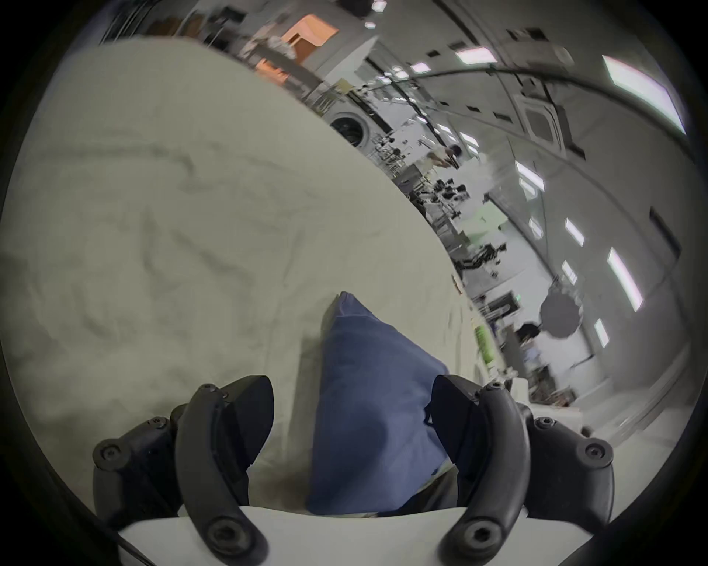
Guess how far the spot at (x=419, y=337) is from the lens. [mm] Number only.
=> 321
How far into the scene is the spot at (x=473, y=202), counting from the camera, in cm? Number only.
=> 661.8
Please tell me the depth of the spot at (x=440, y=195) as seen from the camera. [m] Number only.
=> 4.894
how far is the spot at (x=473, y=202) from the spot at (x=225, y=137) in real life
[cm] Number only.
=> 837.5
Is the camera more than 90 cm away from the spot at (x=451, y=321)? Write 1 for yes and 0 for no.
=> 0
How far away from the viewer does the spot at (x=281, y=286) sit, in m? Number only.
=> 0.168
